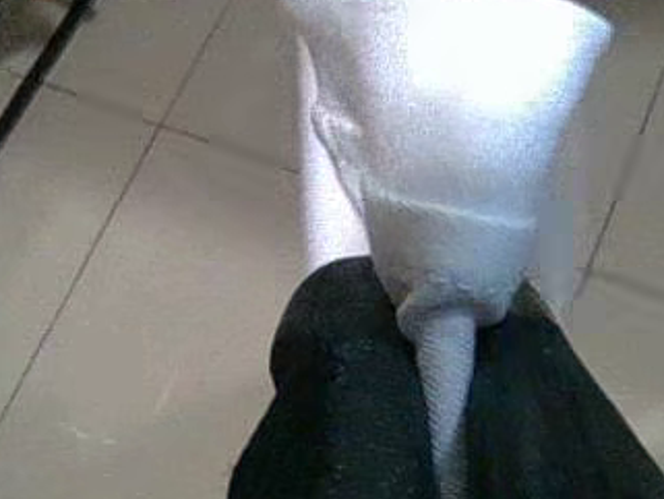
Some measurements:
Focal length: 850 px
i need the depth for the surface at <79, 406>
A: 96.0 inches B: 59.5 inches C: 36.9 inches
C: 36.9 inches

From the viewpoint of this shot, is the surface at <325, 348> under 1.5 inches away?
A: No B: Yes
A: No

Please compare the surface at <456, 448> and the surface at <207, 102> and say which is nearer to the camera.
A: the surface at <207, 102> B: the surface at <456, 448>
B: the surface at <456, 448>

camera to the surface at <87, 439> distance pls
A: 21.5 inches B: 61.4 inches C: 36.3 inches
C: 36.3 inches

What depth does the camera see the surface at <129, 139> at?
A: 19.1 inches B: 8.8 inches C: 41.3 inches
C: 41.3 inches

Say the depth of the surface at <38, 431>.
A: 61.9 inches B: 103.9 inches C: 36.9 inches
C: 36.9 inches

